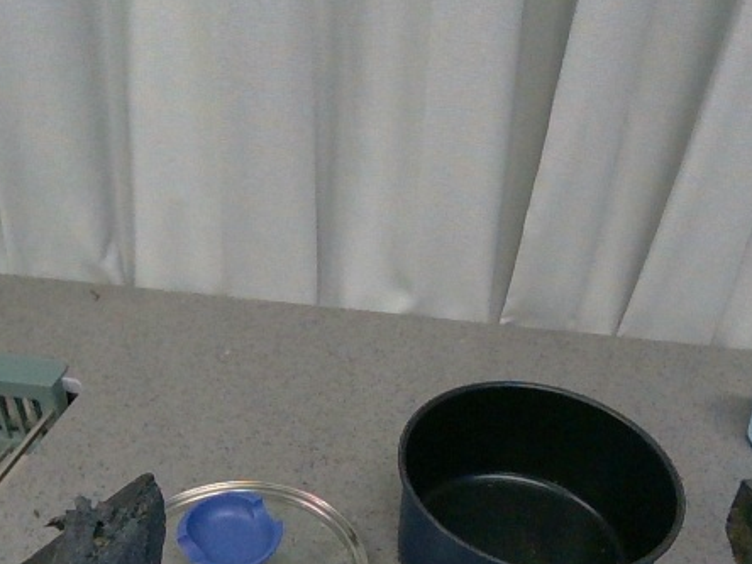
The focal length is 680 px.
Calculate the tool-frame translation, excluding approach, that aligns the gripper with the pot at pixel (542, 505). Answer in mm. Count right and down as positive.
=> (108, 255)
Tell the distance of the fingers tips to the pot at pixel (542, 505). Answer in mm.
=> 405
